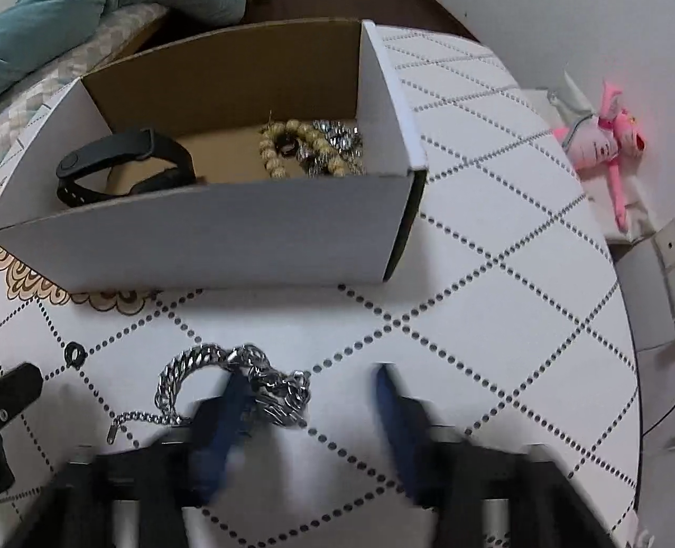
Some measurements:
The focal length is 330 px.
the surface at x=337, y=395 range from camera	12 cm.
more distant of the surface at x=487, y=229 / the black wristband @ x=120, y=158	The surface at x=487, y=229.
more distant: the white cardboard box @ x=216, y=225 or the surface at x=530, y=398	The surface at x=530, y=398.
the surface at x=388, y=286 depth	15 cm.
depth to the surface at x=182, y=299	14 cm.
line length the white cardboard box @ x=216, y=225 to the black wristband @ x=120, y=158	7 cm.
